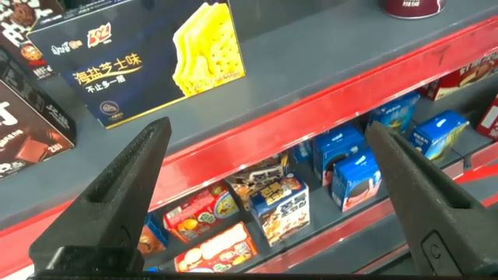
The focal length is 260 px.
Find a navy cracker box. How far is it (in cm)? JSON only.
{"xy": [148, 63], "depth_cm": 23.9}
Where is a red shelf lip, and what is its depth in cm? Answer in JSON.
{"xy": [312, 117], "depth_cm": 25.9}
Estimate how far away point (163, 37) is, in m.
0.23
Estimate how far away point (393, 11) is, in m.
0.31
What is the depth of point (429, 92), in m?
0.74
